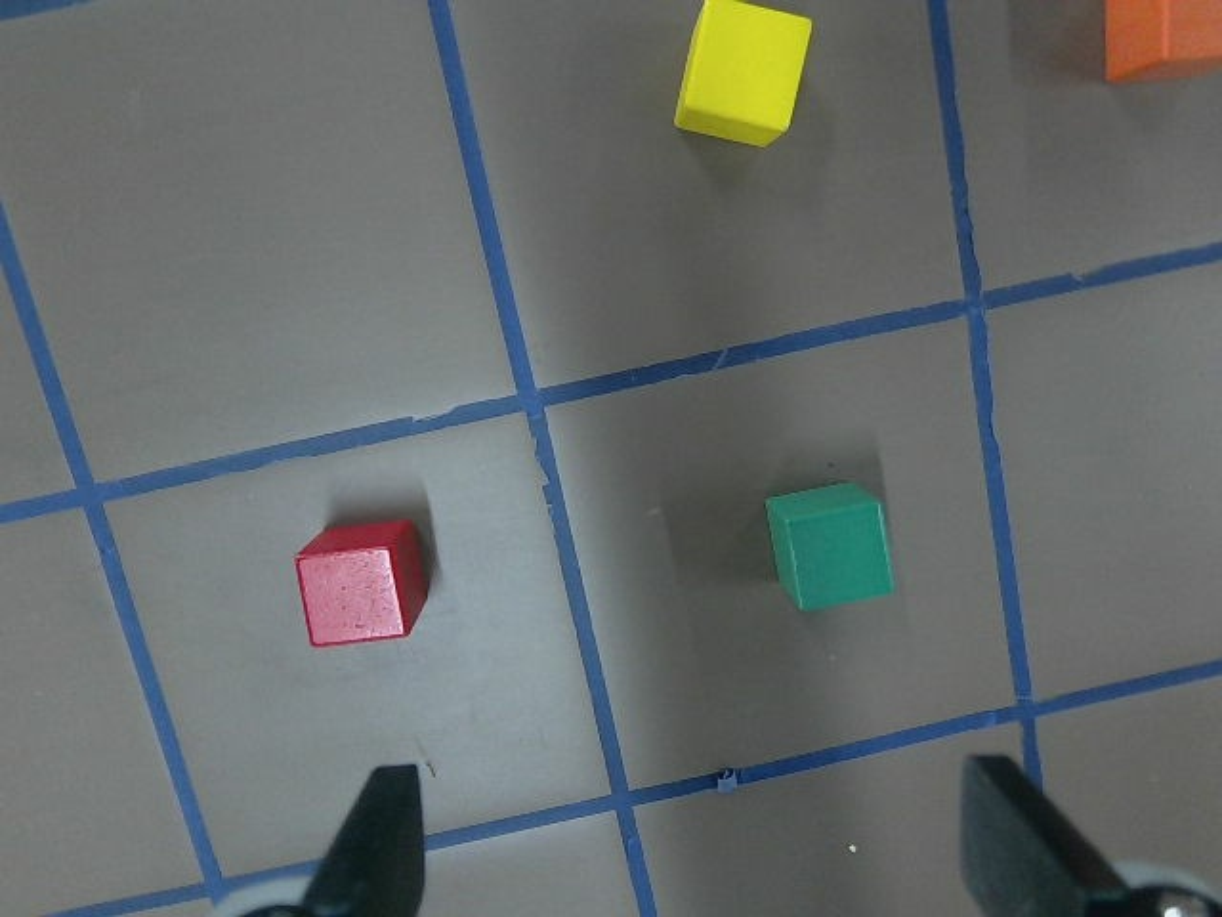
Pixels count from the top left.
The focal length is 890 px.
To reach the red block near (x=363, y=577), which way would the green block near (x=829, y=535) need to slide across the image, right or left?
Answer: left
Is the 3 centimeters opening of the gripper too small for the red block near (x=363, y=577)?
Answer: Yes
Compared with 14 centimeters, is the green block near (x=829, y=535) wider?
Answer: No
